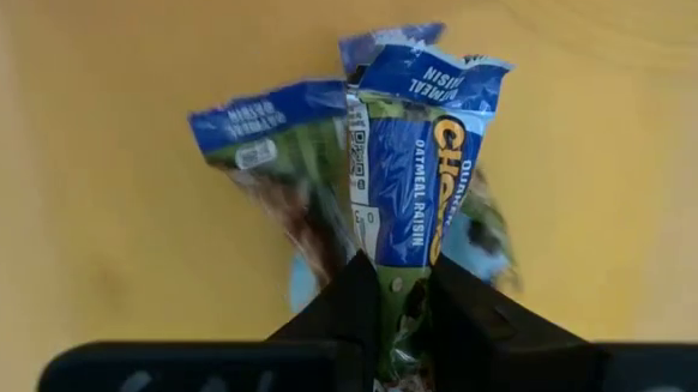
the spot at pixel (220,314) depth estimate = 135 millimeters
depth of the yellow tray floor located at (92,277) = 124 millimeters
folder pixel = not visible
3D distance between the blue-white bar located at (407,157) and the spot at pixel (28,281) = 123 millimeters
